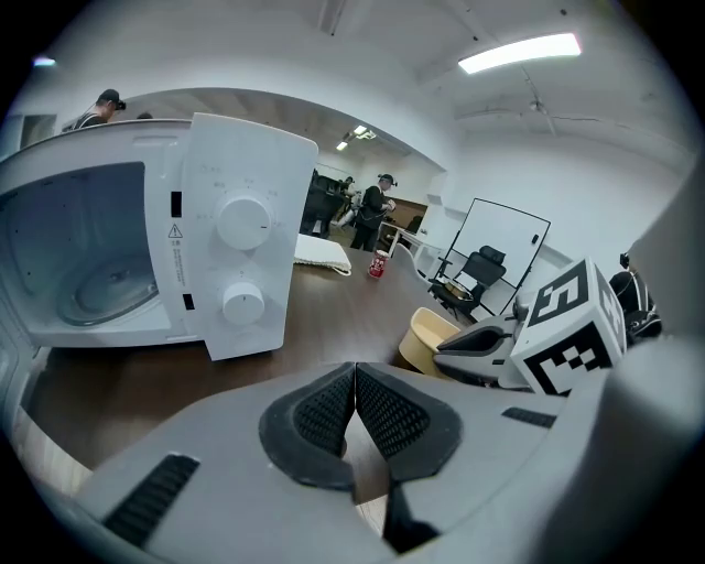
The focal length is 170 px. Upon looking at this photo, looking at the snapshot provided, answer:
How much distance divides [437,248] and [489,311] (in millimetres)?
1296

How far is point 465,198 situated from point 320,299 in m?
3.106

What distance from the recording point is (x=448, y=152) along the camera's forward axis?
2.262 meters

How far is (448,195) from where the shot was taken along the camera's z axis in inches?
103.85

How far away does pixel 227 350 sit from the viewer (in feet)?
0.538

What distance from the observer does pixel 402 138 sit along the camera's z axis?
6.631 feet

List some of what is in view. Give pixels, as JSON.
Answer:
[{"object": "container", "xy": [425, 335]}, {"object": "white microwave", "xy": [166, 248]}]

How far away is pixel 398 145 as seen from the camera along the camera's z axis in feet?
7.536

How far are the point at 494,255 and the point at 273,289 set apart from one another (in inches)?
92.58

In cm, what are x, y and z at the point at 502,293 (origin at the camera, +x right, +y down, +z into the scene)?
(192.7, 15.6, 168.9)

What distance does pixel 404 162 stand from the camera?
3.595 m

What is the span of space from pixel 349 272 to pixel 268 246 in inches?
16.07

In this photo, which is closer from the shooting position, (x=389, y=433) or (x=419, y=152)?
(x=389, y=433)

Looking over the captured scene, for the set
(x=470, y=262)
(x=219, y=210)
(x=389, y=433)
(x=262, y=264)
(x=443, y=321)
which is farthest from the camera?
(x=470, y=262)

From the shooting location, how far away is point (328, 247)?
0.652 m

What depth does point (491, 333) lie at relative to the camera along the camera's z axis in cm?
15.5

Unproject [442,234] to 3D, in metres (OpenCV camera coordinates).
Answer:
(1.655, -0.869, 2.765)
